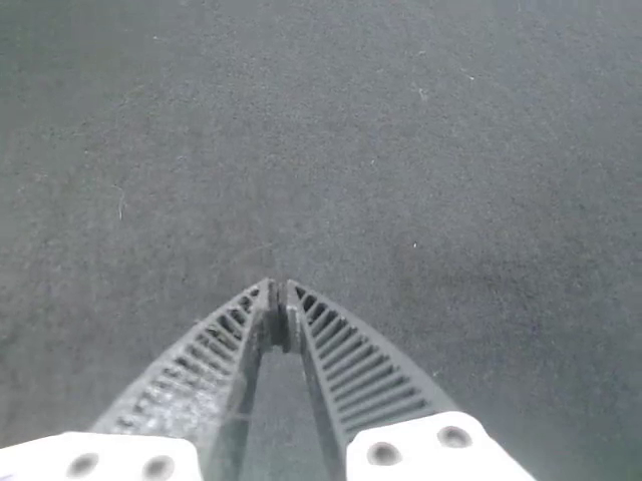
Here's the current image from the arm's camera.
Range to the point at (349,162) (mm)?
221 mm
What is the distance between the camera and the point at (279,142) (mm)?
229 mm
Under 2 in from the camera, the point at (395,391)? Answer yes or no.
No
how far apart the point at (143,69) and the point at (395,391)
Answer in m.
0.232 m
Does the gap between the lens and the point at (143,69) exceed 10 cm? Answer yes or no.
Yes
